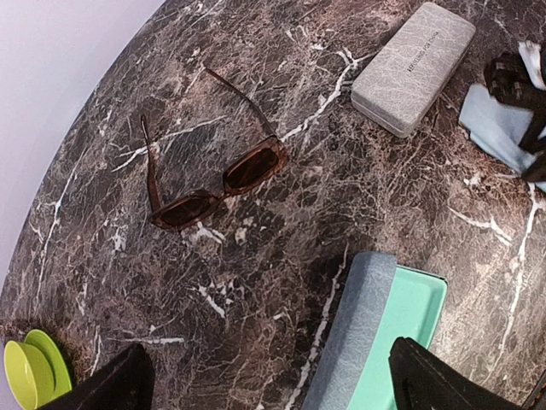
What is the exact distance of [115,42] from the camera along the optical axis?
0.412m

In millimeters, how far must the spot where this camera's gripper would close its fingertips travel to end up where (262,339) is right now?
168

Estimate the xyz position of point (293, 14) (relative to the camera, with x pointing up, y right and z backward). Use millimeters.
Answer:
(243, 35, -318)

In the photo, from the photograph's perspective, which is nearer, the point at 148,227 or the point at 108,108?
the point at 148,227

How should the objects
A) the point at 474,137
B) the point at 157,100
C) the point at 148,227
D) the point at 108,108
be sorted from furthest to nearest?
the point at 108,108, the point at 157,100, the point at 148,227, the point at 474,137

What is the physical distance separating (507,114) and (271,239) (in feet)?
0.884

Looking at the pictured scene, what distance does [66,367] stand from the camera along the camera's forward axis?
29.2 centimetres

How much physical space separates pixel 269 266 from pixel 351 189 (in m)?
0.101

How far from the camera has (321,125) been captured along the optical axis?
27.4cm

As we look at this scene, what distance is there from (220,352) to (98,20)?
1.694ft

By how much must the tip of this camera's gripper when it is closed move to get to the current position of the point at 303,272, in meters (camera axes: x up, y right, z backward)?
(-0.003, 0.030, -0.157)

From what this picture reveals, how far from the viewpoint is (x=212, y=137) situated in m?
0.309

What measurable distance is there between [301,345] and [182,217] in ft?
0.532

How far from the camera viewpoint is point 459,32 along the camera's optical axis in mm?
214

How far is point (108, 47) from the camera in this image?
1.337 ft

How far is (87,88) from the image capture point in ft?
1.370

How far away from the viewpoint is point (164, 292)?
0.939 ft

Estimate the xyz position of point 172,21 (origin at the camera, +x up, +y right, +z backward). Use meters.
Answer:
(0.294, -0.149, -0.389)

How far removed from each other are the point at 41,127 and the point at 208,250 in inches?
15.01

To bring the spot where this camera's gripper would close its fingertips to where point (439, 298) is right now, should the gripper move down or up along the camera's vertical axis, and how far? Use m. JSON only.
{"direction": "down", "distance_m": 0.019}

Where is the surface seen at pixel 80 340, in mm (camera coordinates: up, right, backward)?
(-180, -249, -311)

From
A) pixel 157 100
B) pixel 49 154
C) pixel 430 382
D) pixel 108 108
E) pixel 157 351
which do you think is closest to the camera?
pixel 430 382

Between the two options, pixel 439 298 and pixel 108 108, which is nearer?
pixel 439 298

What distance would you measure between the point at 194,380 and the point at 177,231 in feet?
0.516

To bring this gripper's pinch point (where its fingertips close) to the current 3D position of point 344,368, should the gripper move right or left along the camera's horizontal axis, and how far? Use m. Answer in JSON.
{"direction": "right", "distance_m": 0.042}

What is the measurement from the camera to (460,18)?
21.6 centimetres

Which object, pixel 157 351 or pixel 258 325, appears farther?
pixel 157 351
